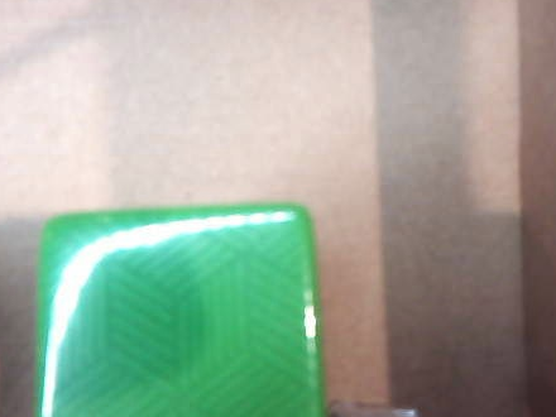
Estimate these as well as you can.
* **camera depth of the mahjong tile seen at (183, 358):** 6.0 centimetres.
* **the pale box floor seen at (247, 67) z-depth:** 10.6 centimetres.
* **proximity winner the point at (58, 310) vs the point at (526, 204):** The point at (58, 310).
